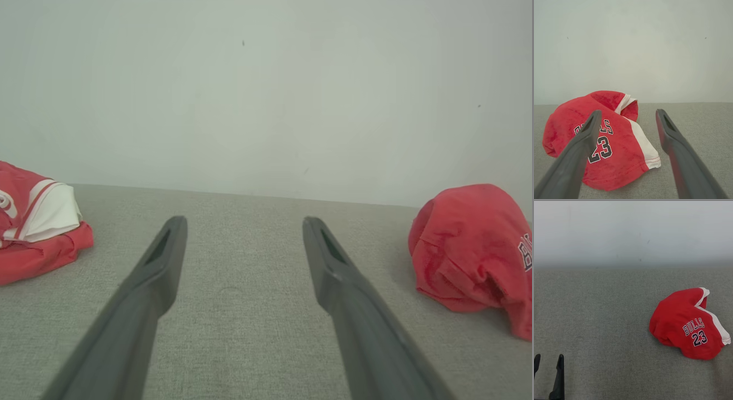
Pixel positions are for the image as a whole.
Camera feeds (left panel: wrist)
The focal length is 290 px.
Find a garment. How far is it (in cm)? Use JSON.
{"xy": [477, 252], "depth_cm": 25.7}
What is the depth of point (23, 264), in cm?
25.8
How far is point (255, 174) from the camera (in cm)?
67.4
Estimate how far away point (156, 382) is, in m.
0.20
